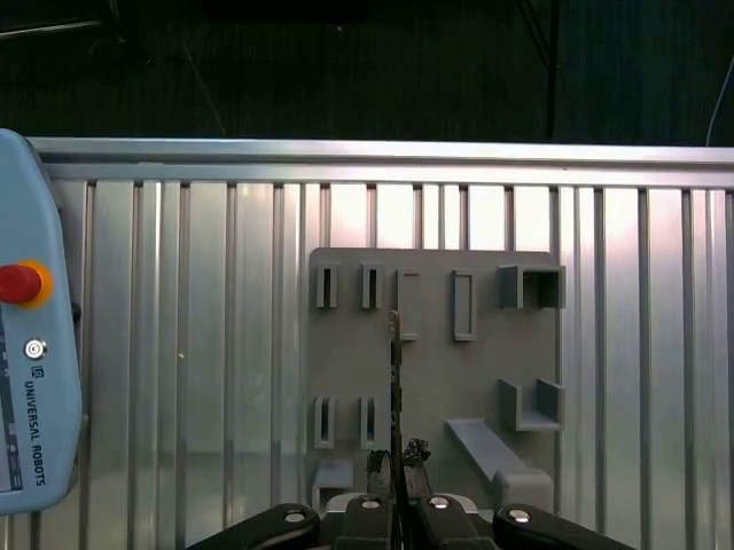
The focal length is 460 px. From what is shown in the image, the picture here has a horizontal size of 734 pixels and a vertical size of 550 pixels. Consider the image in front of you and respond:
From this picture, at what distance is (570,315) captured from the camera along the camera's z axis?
0.390m

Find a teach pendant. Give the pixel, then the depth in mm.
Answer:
(29,345), 339 mm

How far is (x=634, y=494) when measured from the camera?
38.7 cm

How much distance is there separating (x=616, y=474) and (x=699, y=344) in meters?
0.135

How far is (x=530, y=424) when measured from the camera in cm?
34.3

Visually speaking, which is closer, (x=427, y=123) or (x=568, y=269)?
(x=568, y=269)

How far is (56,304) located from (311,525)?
1.084ft

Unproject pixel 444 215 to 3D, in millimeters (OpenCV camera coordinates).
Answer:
(68, -56, 390)

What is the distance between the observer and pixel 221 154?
38.4 centimetres

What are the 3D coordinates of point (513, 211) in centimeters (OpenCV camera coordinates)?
(12.8, -6.0, 39.3)

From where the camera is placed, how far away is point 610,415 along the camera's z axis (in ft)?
1.273

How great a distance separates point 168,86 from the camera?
1.200m

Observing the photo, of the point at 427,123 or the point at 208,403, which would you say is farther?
the point at 427,123

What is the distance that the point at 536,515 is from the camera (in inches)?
4.21

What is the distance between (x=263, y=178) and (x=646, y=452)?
1.329 ft

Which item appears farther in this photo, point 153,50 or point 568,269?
point 153,50

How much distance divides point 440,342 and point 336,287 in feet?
0.327

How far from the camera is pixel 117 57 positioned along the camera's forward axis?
119.5 centimetres
